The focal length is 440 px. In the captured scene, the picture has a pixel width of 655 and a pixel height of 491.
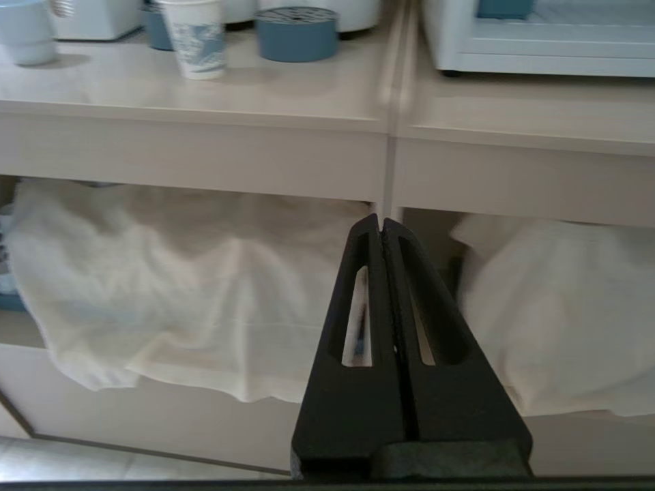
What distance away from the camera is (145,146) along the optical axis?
1.776ft

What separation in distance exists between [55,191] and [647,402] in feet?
3.744

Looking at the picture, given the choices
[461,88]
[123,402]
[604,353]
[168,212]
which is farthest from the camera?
[123,402]

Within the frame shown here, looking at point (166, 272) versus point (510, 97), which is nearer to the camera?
point (510, 97)

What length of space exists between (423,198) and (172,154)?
0.302 meters

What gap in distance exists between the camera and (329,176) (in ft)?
1.726

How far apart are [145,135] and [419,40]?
1.410 ft

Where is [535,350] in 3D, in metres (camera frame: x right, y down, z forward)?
(0.351, 0.175, 0.737)

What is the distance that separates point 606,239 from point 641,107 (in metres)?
0.204

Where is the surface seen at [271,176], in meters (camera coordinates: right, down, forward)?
(-0.066, -0.082, 0.540)

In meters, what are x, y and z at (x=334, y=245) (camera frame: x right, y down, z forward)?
(0.014, 0.000, 0.782)

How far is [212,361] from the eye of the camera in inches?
32.12

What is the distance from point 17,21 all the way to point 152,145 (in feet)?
0.882

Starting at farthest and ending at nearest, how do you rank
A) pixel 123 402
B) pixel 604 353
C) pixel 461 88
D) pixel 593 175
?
pixel 123 402 > pixel 604 353 > pixel 461 88 > pixel 593 175

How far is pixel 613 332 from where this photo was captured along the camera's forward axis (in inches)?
27.28

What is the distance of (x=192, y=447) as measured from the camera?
3.385ft

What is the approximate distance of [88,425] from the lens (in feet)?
3.442

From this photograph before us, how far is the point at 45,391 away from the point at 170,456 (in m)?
0.320

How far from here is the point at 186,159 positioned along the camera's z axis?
544 millimetres

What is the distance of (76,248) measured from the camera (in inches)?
33.59

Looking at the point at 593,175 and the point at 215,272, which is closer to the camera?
the point at 593,175

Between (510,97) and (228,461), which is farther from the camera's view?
(228,461)

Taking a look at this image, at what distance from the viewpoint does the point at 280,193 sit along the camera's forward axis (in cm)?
55.6
